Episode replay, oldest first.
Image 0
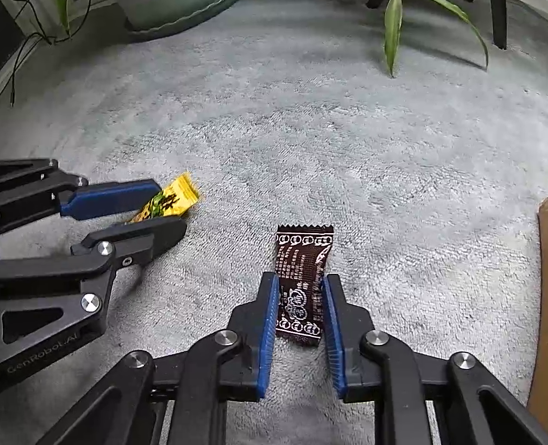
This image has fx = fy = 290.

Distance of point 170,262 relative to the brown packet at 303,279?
Approximately 7.3 cm.

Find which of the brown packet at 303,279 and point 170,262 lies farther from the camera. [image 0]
Point 170,262.

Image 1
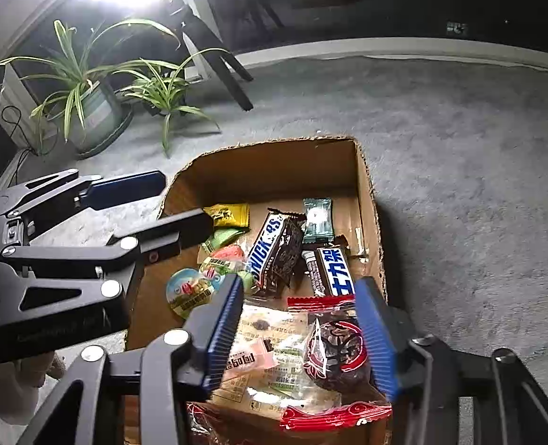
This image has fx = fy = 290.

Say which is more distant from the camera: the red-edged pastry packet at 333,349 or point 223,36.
Point 223,36.

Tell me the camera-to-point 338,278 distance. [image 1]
Approximately 19.3 cm.

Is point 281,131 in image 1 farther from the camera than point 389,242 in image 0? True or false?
True.

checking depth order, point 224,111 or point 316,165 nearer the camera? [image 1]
Point 316,165.

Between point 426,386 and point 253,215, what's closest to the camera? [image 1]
Point 426,386.

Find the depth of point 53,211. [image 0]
Approximately 12.5 cm.

